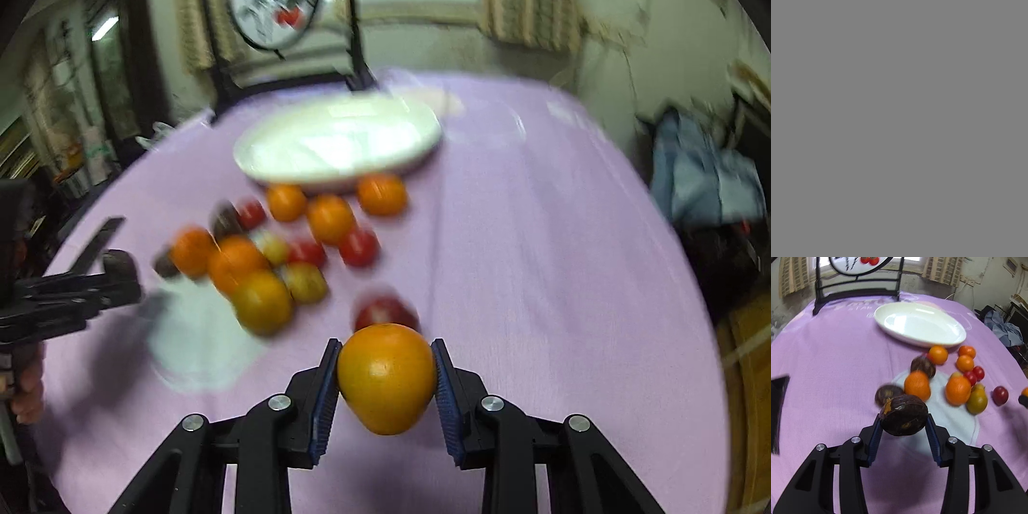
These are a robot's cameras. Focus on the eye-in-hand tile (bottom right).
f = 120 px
- nearer to lens (the white oval plate at (919,324) / the green-yellow pear at (978,400)): The green-yellow pear
- nearer to lens (the dark brown passion fruit at (905,415) / the spot at (888,456)): The dark brown passion fruit at (905,415)
- nearer to lens (the spot at (934,348) / the spot at (914,422)): The spot at (914,422)
- nearer to lens (the spot at (946,472) / the spot at (880,309)): The spot at (946,472)
